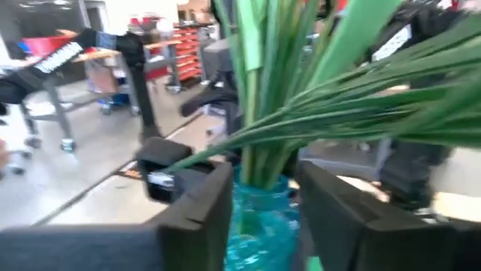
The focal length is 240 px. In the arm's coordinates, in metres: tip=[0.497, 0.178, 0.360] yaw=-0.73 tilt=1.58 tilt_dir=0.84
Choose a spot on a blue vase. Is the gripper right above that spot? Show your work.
Blue vase: pixel (252, 226)
Going straight down, the gripper lands at: (262, 243)
Gap right in the picture ≈ -0.005 m
Gap up in the picture ≈ 0.005 m
Picture right, in the arm's axes = (cos(yaw), sin(yaw)) = (cos(-0.73), sin(-0.73)) = (0.745, -0.667)
Picture up, in the arm's axes = (-sin(yaw), cos(yaw)) = (0.667, 0.745)
Move = gap right · picture right + gap up · picture up = -0.005 · (0.745, -0.667) + 0.005 · (0.667, 0.745) = (0.000, 0.007) m
New position = tip + move = (0.497, 0.178) + (0.000, 0.007) = (0.497, 0.185) m
Length of the move = √(0.000² + 0.007²) = 0.007 m
Lined up (within 0.02 m)? 0.007 < 0.02, so yes
